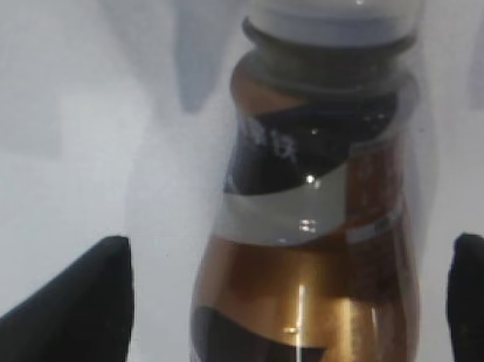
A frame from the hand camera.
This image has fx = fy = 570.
Input: How do I get my jaws over to the bottle at <305, 320>? Need all three directions. Measure in centimeters. Return JSON. Count right and down and forward as positive.
Output: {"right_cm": 0.3, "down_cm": 0.5, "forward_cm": -0.7}
